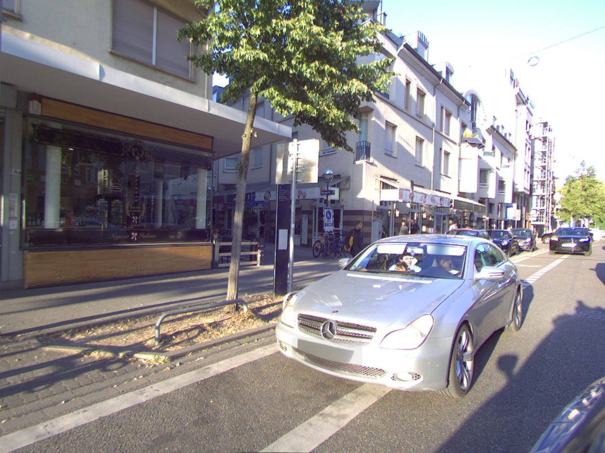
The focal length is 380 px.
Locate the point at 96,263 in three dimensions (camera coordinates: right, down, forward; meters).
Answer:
(-4.49, 0.77, 7.86)

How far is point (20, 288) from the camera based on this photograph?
680 cm

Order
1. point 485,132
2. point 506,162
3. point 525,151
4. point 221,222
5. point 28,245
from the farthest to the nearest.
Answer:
1. point 525,151
2. point 506,162
3. point 485,132
4. point 221,222
5. point 28,245

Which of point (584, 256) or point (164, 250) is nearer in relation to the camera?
point (164, 250)

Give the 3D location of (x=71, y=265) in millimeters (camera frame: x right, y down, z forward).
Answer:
(-4793, 776, 7453)

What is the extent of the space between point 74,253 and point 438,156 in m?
22.7

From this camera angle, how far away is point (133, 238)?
335 inches

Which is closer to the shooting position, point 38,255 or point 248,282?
point 38,255

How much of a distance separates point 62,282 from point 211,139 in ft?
16.7

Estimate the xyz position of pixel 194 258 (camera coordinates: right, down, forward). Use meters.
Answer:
(-2.92, 0.82, 9.92)

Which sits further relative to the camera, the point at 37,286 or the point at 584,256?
the point at 584,256

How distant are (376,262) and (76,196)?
1569 cm

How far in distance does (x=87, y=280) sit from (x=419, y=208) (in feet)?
64.5

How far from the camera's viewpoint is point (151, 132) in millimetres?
8867

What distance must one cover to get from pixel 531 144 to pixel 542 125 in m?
11.5

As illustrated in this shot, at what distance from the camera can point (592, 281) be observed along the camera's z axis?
10670 millimetres

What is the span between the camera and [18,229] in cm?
825

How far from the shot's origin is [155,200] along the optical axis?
13628mm

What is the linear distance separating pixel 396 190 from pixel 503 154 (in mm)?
28310

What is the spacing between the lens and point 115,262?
8201 millimetres

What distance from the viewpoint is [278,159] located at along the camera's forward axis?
23.7ft

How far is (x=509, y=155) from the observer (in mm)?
43390

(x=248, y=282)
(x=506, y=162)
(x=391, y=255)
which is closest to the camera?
(x=391, y=255)
